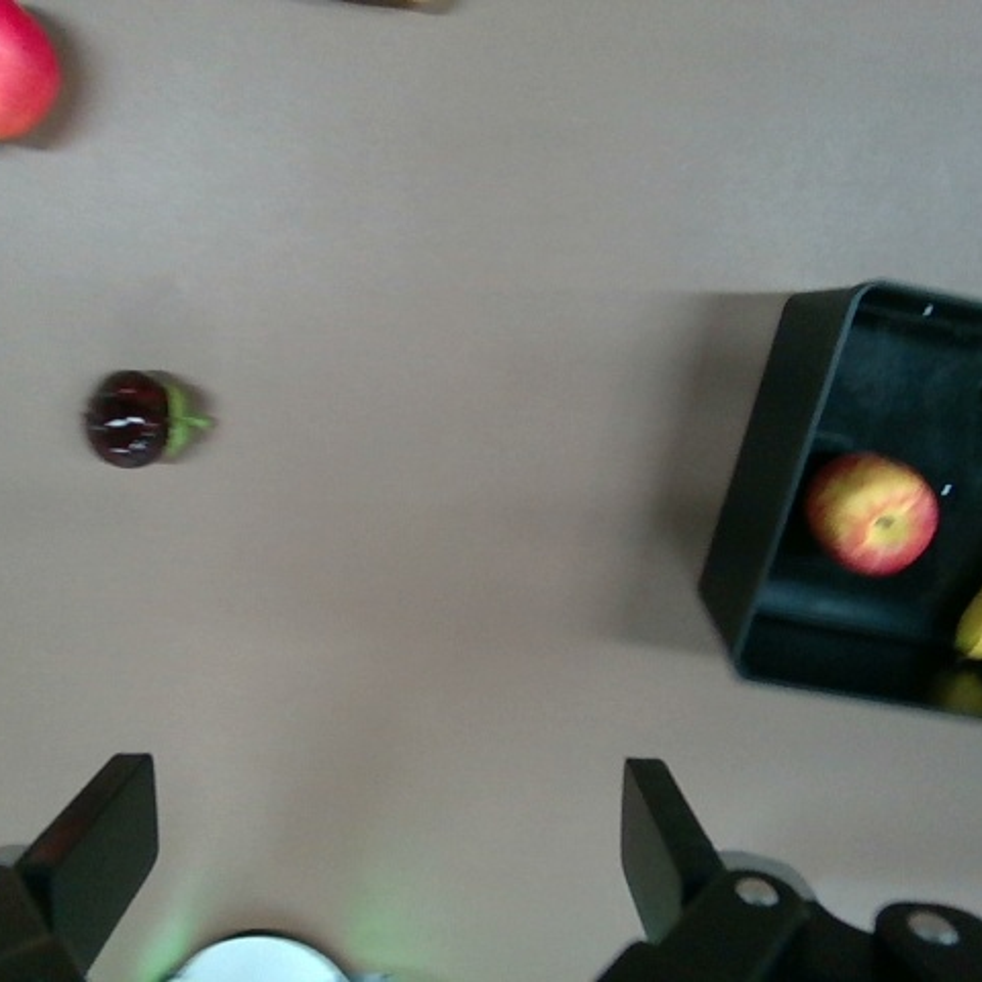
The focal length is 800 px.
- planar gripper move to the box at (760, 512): 20.7 cm right and 2.6 cm up
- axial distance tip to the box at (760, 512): 32.4 cm
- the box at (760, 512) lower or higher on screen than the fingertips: higher
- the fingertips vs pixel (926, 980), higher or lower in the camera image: higher
